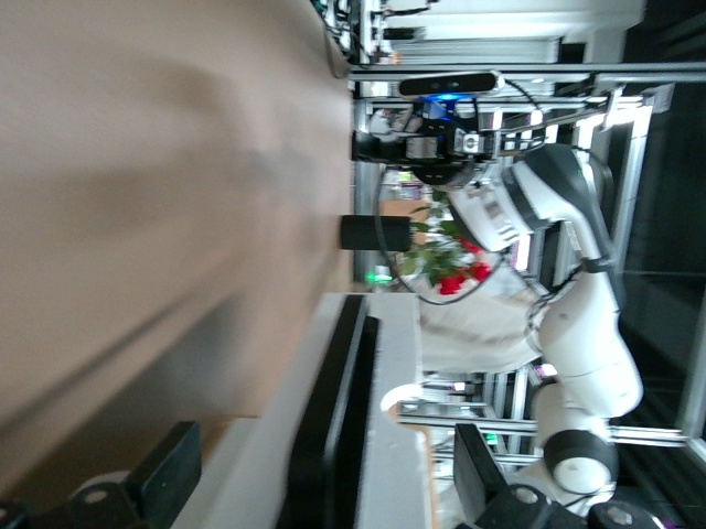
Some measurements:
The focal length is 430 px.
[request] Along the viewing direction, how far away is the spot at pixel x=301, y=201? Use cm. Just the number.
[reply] 73.8
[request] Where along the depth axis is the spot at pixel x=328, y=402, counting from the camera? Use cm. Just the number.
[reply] 17.9
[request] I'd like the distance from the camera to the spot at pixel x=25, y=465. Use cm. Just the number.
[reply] 20.2
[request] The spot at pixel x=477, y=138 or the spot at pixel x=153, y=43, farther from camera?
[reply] spot at pixel x=477, y=138
